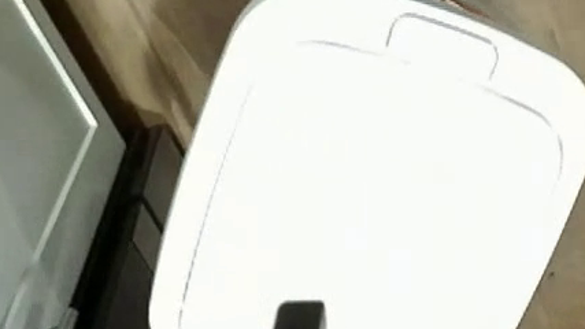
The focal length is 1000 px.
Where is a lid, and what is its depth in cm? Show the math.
Pixel: (384, 178)
Opposite edges: (187, 160), (544, 267)
Apparent size = √((544 - 187)² + (267 - 160)²) = 373 px
Actual size ≈ 31.1 cm
Distance from the camera = focal length × actual size / apparent size = 1000 × 31.1 / 373 = 83.4 cm
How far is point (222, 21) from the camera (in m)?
1.33
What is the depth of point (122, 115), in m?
1.32
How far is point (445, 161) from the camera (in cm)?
80.6
